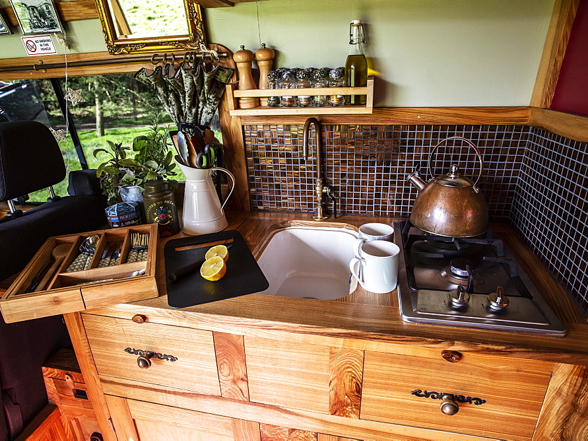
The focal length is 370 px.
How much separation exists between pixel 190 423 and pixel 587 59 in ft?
5.41

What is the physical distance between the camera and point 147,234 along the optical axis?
4.50 feet

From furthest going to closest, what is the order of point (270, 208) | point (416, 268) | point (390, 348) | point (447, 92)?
1. point (270, 208)
2. point (447, 92)
3. point (416, 268)
4. point (390, 348)

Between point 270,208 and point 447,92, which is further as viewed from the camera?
point 270,208

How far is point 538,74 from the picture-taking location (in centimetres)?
127

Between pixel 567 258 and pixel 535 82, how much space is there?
2.14 ft

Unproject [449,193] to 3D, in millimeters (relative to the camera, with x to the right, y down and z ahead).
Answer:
(447, -78, 1052)

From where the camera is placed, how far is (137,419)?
130 centimetres

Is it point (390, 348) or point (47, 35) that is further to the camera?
point (47, 35)

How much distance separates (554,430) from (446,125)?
1.00 metres

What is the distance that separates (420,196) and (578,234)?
1.35 feet

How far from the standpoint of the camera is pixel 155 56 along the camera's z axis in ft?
4.86

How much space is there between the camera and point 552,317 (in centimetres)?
90

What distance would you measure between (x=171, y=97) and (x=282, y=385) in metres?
1.17

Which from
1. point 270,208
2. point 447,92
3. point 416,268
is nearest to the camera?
point 416,268

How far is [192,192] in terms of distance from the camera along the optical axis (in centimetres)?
139

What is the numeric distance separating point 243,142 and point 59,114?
1.61m

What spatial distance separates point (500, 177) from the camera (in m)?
1.41

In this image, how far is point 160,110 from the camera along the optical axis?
2.63m

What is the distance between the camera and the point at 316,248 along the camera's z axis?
1.56m

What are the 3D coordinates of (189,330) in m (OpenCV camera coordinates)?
(-0.30, 0.32, 1.07)

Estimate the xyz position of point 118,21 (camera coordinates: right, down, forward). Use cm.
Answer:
(-71, -80, 148)

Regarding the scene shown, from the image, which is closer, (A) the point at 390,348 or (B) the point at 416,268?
(A) the point at 390,348
